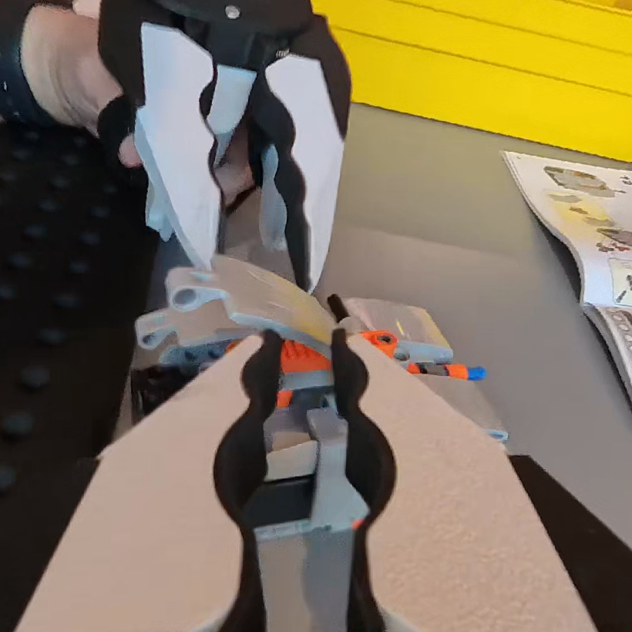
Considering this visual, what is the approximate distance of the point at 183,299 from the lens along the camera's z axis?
0.18 m

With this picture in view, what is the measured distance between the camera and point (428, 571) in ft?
0.24

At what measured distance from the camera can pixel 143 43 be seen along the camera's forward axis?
23.1 cm

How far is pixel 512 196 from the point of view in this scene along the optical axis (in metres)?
0.44

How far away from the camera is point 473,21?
457 millimetres

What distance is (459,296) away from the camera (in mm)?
340

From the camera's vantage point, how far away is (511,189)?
0.45 m
